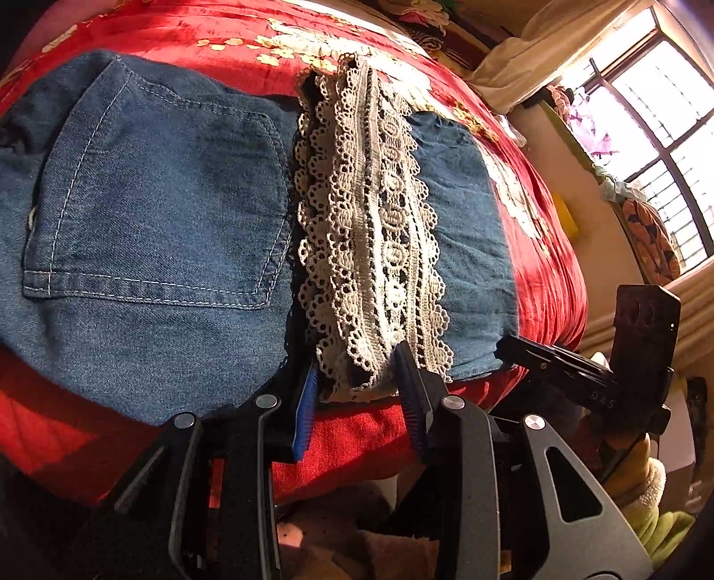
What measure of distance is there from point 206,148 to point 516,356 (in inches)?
8.92

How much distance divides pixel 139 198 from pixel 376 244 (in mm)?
97

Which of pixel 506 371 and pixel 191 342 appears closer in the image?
pixel 191 342

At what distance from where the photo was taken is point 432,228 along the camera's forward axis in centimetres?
14.8

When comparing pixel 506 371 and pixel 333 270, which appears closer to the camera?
pixel 333 270

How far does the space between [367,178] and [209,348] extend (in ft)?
0.333

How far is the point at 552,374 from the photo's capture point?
14.9 cm

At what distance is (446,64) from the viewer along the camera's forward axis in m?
1.220

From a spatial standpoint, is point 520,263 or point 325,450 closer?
point 325,450

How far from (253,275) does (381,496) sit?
1.250 ft

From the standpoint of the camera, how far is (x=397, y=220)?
0.434ft

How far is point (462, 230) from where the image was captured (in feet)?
0.540

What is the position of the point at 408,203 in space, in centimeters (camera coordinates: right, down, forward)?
(2.7, -4.3, 13.9)

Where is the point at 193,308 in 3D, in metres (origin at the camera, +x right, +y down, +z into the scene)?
(-0.054, 0.008, 0.079)

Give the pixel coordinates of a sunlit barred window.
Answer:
(661, 134)

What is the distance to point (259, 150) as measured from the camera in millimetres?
112

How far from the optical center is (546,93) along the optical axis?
1.217 m

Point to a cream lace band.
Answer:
[371, 233]

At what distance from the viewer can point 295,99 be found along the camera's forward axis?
5.25 inches
